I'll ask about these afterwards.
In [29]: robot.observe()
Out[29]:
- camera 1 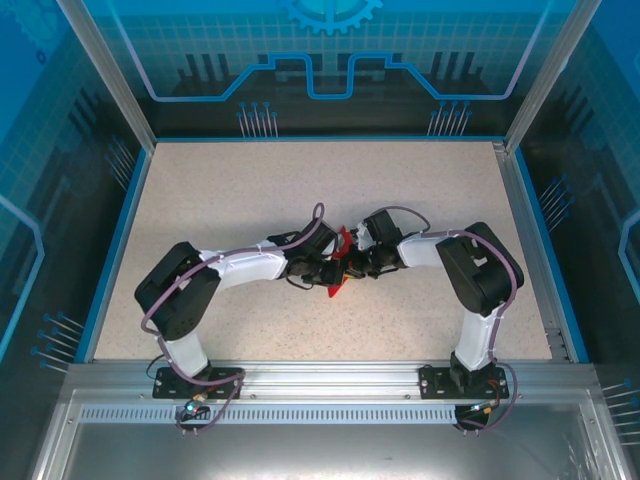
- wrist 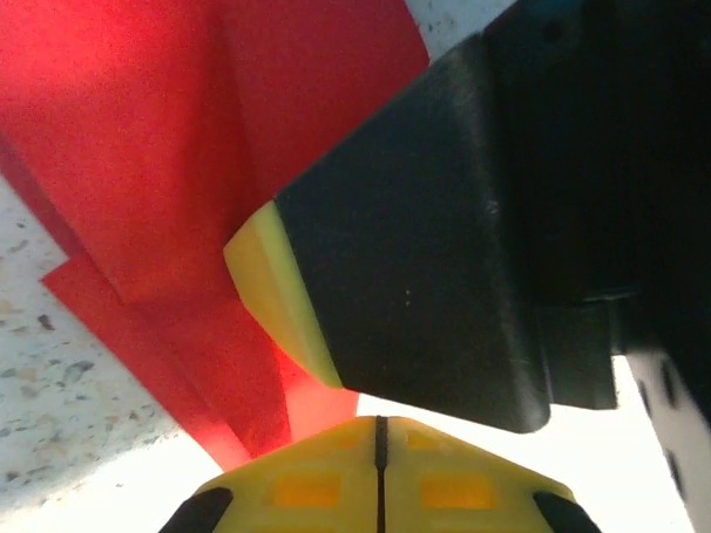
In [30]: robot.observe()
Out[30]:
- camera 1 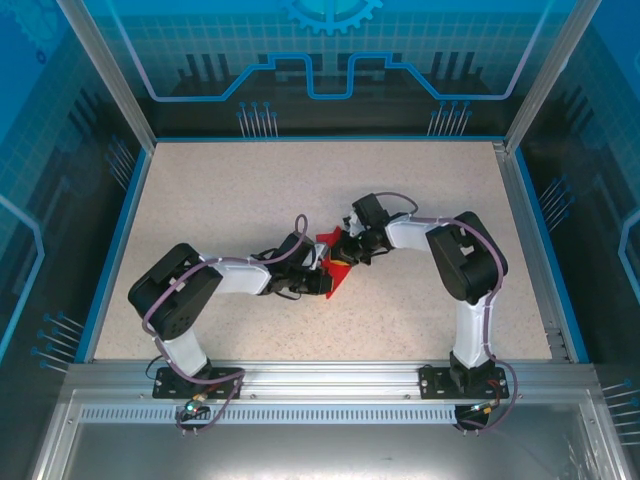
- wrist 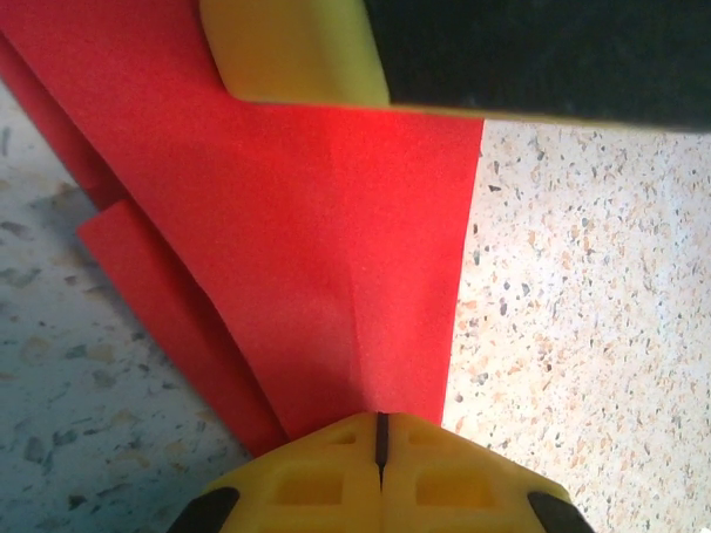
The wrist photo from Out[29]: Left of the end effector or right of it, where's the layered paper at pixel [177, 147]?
Left
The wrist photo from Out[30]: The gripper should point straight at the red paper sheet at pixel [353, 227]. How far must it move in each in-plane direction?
Left: 0.6 centimetres / up: 4.1 centimetres
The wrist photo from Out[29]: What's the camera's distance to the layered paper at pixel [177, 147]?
Approximately 9.7 centimetres
